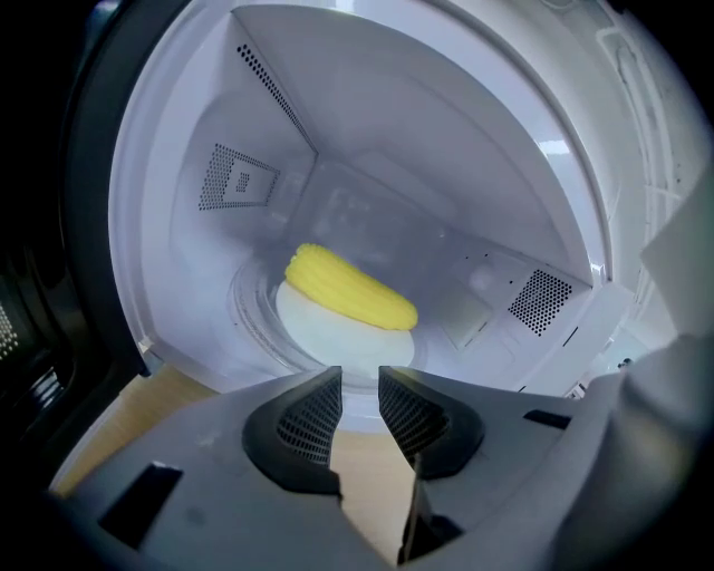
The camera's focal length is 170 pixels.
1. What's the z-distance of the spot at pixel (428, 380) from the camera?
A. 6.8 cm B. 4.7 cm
A. 6.8 cm
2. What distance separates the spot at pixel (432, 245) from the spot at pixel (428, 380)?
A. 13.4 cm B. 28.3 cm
B. 28.3 cm
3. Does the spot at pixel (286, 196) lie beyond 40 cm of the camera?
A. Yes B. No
B. No
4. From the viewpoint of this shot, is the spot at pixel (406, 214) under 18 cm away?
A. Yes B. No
B. No
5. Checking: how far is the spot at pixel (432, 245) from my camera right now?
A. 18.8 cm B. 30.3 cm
B. 30.3 cm
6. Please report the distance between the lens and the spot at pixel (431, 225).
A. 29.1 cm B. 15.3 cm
A. 29.1 cm
